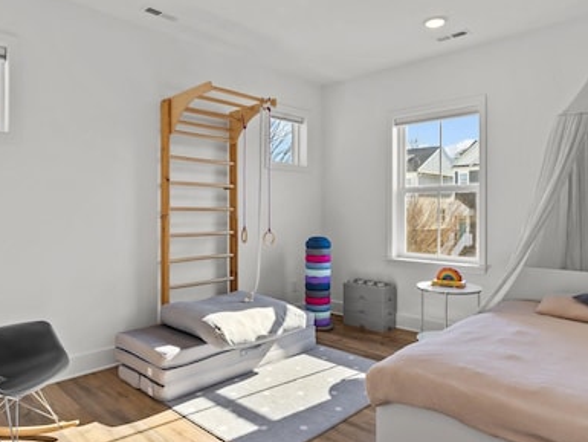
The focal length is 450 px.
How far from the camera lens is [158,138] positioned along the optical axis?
145 inches

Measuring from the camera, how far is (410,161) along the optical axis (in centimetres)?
467

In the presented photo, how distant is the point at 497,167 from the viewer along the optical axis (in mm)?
3930

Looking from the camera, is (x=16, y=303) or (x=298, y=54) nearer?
(x=16, y=303)

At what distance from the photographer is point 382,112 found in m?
4.76

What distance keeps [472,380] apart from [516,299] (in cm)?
186

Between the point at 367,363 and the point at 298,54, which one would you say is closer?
the point at 367,363

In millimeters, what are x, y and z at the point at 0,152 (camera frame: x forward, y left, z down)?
(2904, 1893, -439)

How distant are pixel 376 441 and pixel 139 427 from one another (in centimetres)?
132

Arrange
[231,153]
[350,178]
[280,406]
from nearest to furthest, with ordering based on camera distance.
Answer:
[280,406] < [231,153] < [350,178]

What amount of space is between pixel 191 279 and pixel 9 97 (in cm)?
192

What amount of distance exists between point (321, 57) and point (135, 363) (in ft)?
10.4

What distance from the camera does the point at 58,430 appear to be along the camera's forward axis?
242cm

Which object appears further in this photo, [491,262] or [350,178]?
[350,178]

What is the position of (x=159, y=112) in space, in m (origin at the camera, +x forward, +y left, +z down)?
(3.70, 1.10, -0.89)

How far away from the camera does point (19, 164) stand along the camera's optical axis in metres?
2.98

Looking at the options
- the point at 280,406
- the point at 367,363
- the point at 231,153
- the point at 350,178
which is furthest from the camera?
the point at 350,178

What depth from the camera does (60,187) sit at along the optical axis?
3.17 m

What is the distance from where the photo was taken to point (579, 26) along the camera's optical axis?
137 inches

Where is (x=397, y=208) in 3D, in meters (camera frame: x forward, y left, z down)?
(4.70, -1.09, -0.12)

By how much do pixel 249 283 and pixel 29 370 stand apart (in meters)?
2.34

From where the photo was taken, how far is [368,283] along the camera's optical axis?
4612mm

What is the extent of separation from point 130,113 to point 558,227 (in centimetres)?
346
